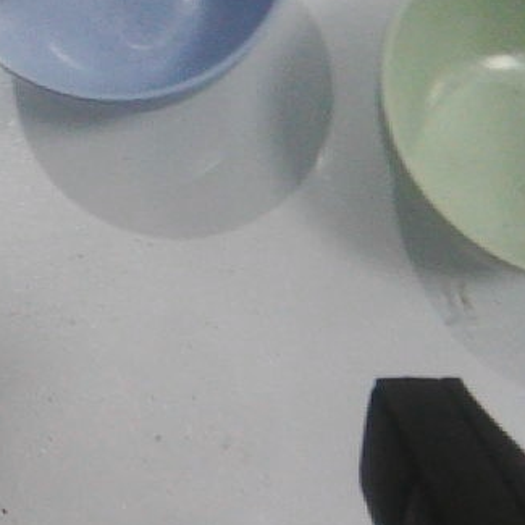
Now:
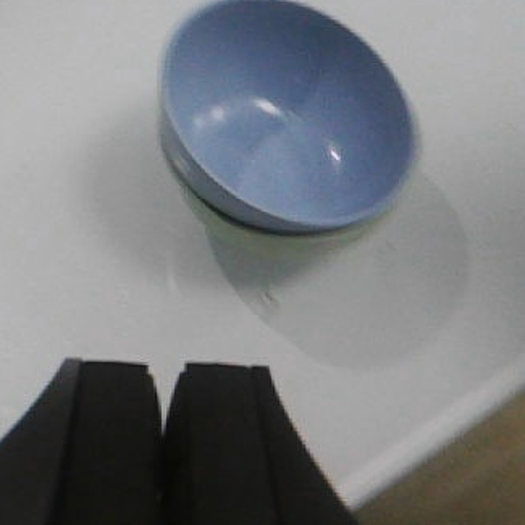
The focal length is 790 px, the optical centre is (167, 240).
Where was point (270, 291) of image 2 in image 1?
[466, 290]
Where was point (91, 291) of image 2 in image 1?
[230, 246]
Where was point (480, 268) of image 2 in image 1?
out of view
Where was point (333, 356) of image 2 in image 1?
out of view
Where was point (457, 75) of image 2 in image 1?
out of view
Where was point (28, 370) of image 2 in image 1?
[137, 339]
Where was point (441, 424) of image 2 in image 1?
out of view
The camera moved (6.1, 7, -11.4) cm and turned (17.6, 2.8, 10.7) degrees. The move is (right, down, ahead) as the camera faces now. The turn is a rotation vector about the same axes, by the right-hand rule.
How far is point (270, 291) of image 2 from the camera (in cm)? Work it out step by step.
In image 1: (466, 290)
Lens distortion: small
With the camera's turn undone = (466, 290) rotated by (-17.6, -2.8, -10.7) degrees = (466, 485)
Parallax in x = 466 - 270 = 196 px
Pixels from centre = 466 - 167 = 299 px
Depth = (focal length * move right - pixels from centre * move ahead) / parallax = (790 * 6.1 - 299 * (-11.4)) / 196 = (4819 - (-3408.6)) / 196 = 8227.6 / 196 = 42.0 cm
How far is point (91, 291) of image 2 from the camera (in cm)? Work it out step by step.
In image 1: (230, 246)
Lens distortion: small
With the camera's turn undone = (230, 246) rotated by (-17.6, -2.8, -10.7) degrees = (217, 486)
Parallax in y = 486 - 291 = 195 px
Pixels from centre = 486 - 240 = 246 px
Depth = (focal length * move down - pixels from centre * move ahead) / parallax = (790 * 7 - 246 * (-11.4)) / 195 = (5530 - (-2804.4)) / 195 = 8334.4 / 195 = 42.7 cm
